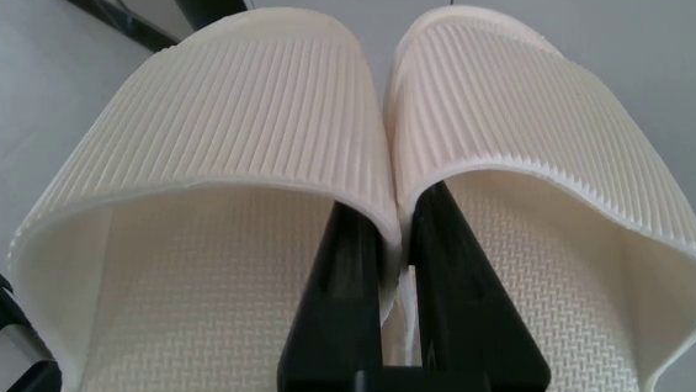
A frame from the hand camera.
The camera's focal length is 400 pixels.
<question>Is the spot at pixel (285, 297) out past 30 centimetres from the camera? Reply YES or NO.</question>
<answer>NO</answer>
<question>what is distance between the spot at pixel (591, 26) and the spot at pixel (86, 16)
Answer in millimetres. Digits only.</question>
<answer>1353</answer>
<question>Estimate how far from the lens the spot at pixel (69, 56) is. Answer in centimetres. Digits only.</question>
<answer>113.7</answer>
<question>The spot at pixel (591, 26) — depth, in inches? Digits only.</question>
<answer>11.1</answer>
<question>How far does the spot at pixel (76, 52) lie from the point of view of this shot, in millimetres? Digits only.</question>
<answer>1139</answer>
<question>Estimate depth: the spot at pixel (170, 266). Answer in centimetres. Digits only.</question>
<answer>13.4</answer>
